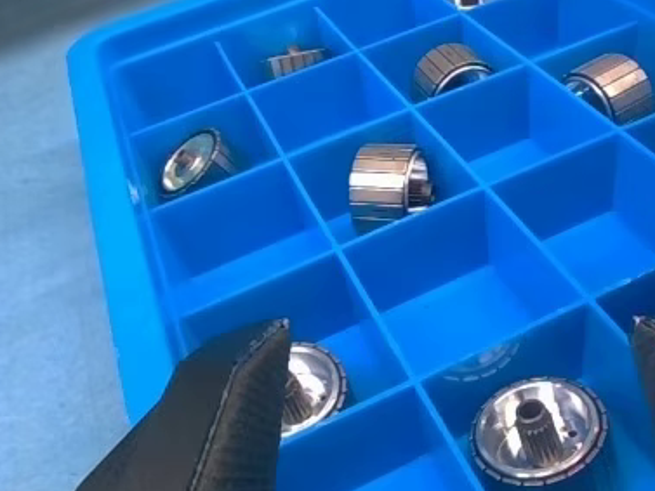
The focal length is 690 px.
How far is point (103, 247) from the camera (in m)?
0.204
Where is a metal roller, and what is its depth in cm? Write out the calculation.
Position in the image: (393, 183)
Endpoints: (348, 191), (427, 172)
Size in the image = √((427 - 348)² + (191 - 172)²) = 81 px
Actual size ≈ 2.9 cm
Depth = focal length × actual size / size in the image = 690 × 2.9 / 81 = 24.7 cm
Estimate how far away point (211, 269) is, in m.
0.263
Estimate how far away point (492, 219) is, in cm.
22.3
